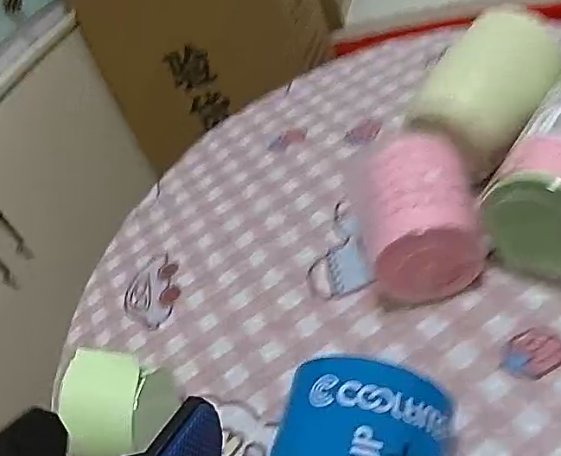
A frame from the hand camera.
point (507, 335) distance to camera (cm): 23
larger camera distance point (318, 117) or point (428, 301): point (318, 117)
point (329, 296) depth from viewpoint (cm): 29
measured depth of point (149, 59) (cm): 109
closer to camera (point (245, 383) vs point (124, 48)): point (245, 383)
Euclidean distance point (124, 48) to point (428, 301) (cm): 102
range point (329, 296) to point (245, 383) (cm): 7
